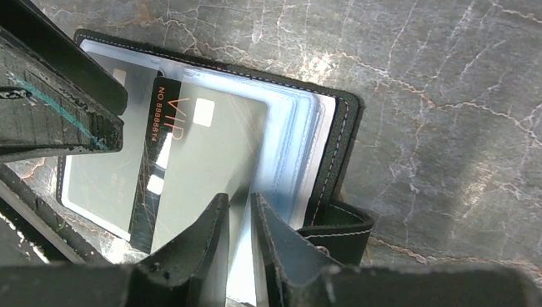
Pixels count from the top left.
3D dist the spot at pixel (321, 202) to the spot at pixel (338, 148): 2.2 centimeters
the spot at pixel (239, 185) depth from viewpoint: 15.3 centimeters
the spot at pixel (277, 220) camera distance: 10.8 centimeters
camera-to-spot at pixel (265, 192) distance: 15.0 centimeters
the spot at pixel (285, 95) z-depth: 14.3 centimeters
